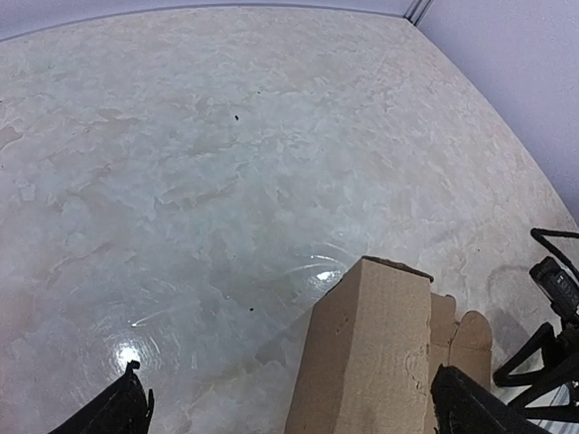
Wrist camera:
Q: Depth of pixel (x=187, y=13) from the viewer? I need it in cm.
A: 43.4 cm
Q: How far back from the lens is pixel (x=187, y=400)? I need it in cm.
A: 20.9 cm
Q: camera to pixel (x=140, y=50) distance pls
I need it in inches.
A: 14.5 in
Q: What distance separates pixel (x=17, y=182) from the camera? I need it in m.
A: 0.241 m
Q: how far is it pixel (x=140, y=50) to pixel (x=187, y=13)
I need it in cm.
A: 11.8 cm
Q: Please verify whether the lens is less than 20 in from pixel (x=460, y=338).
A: Yep
